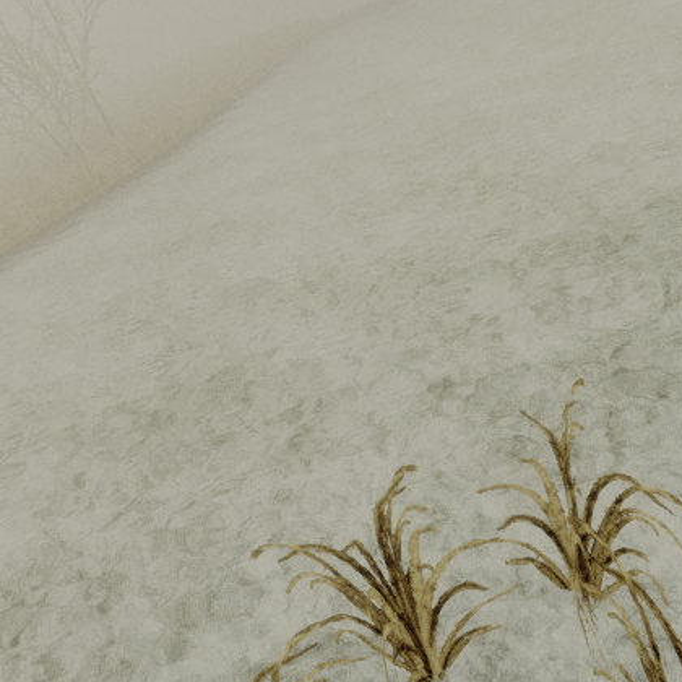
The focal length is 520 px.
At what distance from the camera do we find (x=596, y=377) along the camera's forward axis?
428cm

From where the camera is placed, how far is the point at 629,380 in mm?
4154

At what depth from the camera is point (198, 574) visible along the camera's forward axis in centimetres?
391

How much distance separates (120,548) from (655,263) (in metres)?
5.69

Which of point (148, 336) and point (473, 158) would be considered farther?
point (473, 158)

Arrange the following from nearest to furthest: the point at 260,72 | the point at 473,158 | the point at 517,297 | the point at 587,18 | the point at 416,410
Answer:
the point at 416,410 → the point at 517,297 → the point at 473,158 → the point at 587,18 → the point at 260,72

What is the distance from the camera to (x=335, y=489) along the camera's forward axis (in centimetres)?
417

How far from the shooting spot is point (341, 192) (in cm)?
954

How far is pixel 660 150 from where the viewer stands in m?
7.12

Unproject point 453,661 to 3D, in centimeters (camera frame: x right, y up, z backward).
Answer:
(60, -170, -265)

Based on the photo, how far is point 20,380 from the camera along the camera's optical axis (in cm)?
749

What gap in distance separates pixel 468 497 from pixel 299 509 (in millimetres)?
1341

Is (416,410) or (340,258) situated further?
(340,258)

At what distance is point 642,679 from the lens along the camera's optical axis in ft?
8.44

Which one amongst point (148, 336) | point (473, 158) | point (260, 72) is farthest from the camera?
point (260, 72)

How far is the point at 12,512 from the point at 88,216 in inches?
399

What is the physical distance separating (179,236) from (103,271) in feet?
5.22

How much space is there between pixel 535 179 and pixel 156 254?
263 inches

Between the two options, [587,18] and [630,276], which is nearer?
[630,276]

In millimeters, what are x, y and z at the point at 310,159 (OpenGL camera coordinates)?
(-661, 3929, -11676)

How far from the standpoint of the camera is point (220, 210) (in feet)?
35.4

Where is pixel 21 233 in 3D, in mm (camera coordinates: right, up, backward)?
(-8325, 2771, -13713)

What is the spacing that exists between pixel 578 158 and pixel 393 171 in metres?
3.15
